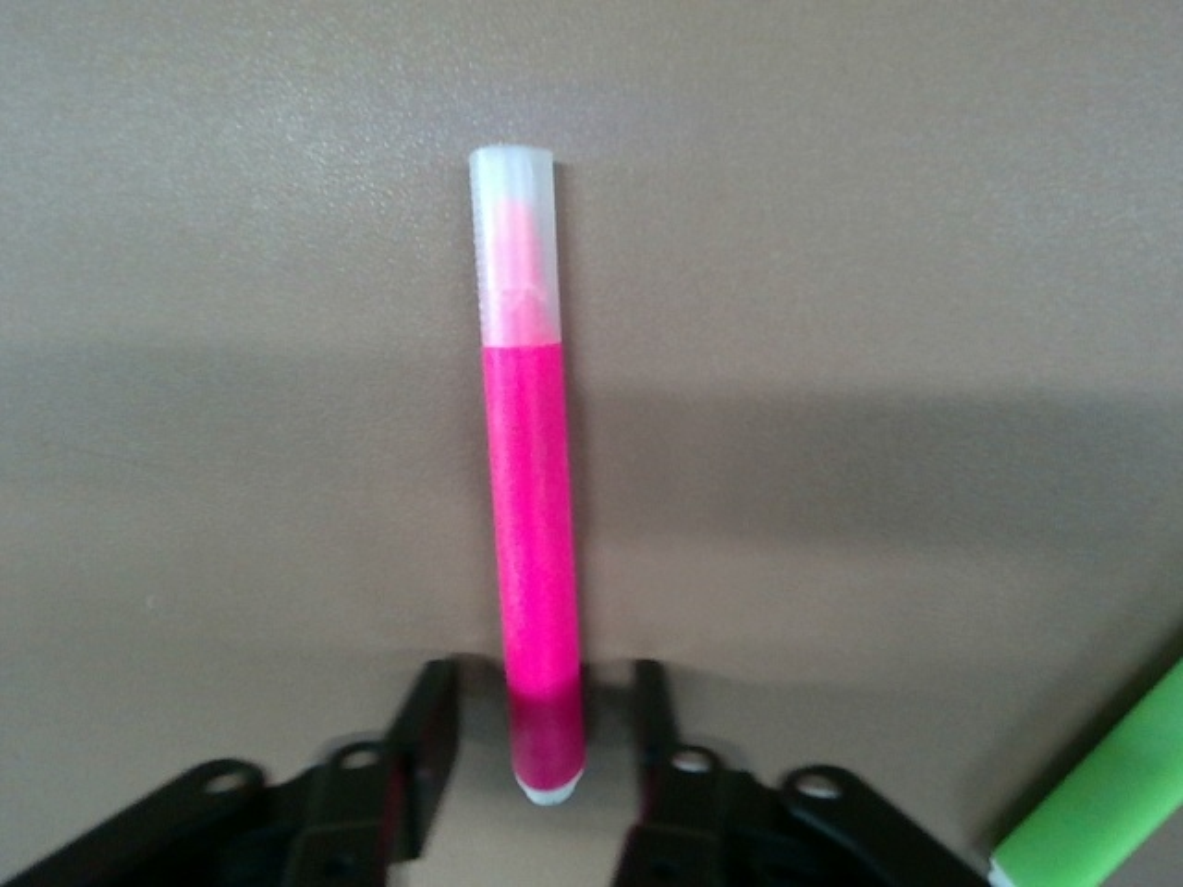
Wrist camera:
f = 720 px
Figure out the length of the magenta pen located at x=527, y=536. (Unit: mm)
I'd say 130 mm.
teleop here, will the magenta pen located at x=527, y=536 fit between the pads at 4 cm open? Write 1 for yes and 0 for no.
1
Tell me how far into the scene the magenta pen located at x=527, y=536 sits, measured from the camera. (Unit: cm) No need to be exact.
The camera is 14 cm from the magenta pen located at x=527, y=536.
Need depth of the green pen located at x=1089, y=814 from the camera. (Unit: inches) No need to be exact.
The camera is 6 in from the green pen located at x=1089, y=814.
